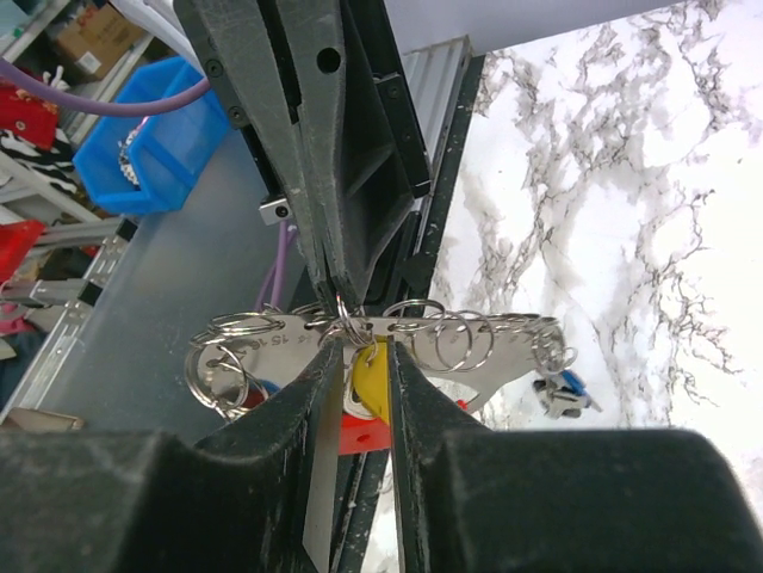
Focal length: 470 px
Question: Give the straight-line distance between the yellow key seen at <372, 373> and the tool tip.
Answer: 0.4 in

